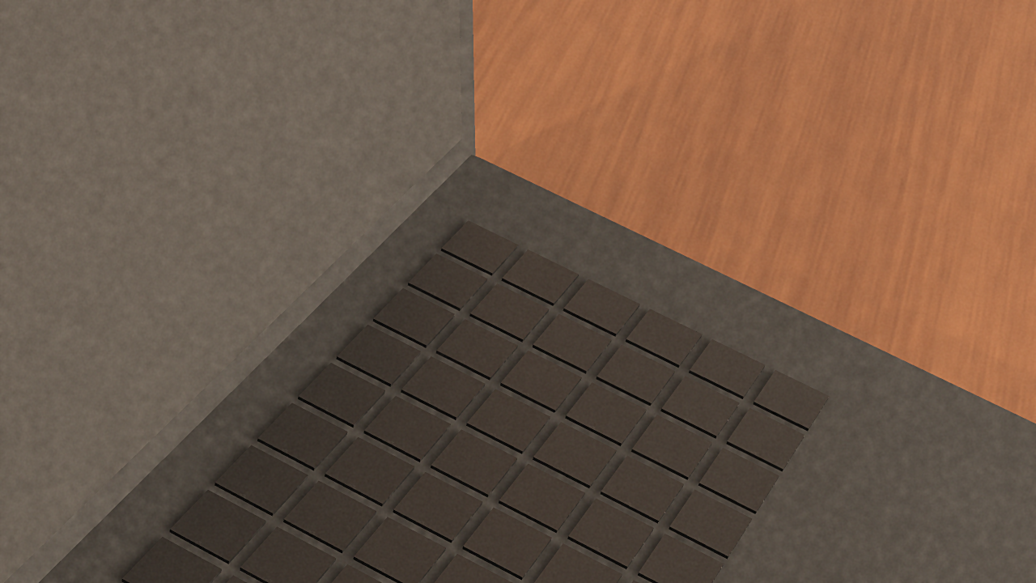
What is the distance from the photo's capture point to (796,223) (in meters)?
0.672

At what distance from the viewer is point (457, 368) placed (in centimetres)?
57.1

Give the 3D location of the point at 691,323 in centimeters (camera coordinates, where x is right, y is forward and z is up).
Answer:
(4.7, 60.5, -0.9)

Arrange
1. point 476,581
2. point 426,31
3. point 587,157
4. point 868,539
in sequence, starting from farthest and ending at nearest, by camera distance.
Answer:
point 587,157 > point 426,31 > point 868,539 > point 476,581

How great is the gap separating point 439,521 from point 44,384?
105 mm

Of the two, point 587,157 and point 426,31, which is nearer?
point 426,31

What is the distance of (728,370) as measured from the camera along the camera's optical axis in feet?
1.940

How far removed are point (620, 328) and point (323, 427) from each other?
0.095m

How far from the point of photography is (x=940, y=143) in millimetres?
723

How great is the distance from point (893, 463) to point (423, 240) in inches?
5.52

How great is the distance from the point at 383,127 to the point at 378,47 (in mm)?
24

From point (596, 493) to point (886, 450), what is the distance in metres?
0.086

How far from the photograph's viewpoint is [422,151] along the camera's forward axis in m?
0.612

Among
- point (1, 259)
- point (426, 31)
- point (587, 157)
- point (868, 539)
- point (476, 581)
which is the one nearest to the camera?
point (1, 259)

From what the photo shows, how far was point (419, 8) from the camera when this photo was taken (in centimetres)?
58.8

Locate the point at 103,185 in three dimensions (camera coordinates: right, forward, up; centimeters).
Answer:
(-8.8, 47.2, 2.3)

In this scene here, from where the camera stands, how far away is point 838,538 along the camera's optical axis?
0.552 meters

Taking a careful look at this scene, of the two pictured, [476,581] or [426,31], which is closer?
[476,581]

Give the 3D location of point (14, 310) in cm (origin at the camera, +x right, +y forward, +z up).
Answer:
(-10.3, 45.3, -0.4)

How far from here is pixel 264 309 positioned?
55.0 centimetres

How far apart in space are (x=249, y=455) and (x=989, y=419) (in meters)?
0.204

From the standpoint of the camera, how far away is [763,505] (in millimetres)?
555
